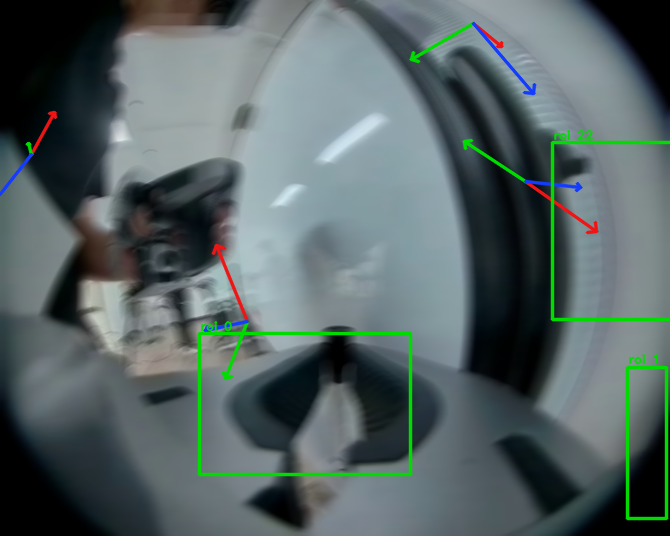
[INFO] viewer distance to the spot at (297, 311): 9.2 inches
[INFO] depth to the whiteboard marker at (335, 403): 4.1 inches
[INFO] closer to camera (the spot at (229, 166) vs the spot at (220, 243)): the spot at (229, 166)
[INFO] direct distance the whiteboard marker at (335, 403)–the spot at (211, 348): 127.1 inches
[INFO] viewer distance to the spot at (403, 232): 3.7 inches
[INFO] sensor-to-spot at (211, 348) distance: 84.8 inches
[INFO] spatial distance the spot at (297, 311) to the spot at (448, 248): 8.4 inches
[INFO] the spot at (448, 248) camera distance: 2.9 inches
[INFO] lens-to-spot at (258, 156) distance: 13.2 inches
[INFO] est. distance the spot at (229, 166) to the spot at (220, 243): 3.0 inches
